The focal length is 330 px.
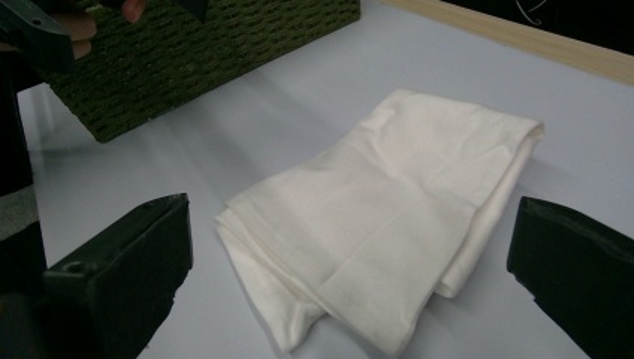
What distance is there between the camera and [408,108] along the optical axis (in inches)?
10.71

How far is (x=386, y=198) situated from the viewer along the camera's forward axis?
0.773 ft

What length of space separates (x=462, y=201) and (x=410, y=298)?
72 millimetres

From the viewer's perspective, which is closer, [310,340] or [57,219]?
[310,340]

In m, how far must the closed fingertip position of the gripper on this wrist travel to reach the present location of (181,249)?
0.056

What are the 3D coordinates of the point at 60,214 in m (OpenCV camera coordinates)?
(-0.237, 0.033, 0.298)

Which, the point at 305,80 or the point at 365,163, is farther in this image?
the point at 305,80

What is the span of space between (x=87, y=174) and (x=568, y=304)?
1.277 feet

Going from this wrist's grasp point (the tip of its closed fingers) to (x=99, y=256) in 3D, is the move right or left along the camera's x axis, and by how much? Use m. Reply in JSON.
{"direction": "left", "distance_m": 0.044}

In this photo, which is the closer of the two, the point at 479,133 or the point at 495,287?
the point at 495,287

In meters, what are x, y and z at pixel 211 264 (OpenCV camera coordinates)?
(-0.078, 0.063, 0.243)

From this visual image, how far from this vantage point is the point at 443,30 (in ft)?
1.365

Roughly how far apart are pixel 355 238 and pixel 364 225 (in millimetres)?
12

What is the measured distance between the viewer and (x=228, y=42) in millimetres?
374

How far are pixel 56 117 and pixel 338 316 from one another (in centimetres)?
43.3

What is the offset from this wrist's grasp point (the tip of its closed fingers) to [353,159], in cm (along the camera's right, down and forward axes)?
(2.1, -2.2, 14.7)

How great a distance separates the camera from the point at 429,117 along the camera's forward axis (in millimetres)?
259

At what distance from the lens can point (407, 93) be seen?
0.928 feet

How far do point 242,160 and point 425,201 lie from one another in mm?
172

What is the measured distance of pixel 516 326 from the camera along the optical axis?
18.8cm

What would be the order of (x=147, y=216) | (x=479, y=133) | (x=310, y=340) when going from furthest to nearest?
(x=479, y=133) → (x=310, y=340) → (x=147, y=216)

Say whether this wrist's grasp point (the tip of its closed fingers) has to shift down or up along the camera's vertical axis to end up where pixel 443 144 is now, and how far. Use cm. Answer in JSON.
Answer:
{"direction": "up", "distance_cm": 3.3}

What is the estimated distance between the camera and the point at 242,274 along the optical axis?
0.227 m

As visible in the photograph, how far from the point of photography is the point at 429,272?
7.40 inches

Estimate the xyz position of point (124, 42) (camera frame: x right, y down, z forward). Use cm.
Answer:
(-18.7, -13.3, 31.4)

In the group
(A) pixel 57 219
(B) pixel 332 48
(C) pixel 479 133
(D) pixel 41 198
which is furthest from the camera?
(B) pixel 332 48

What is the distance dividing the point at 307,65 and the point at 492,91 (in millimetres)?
212
